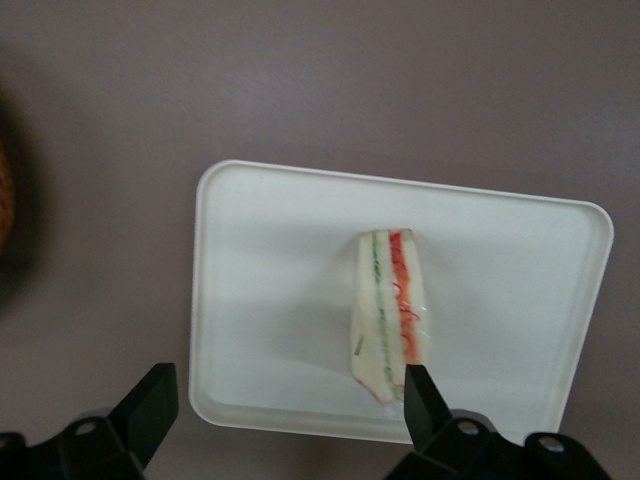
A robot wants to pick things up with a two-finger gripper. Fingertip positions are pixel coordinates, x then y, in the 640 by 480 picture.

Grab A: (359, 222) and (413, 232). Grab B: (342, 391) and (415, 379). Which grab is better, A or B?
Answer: B

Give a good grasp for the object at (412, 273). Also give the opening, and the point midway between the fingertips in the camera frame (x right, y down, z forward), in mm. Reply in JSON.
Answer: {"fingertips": [[346, 346], [451, 354]], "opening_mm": 84, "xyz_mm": [60, 83, 307]}

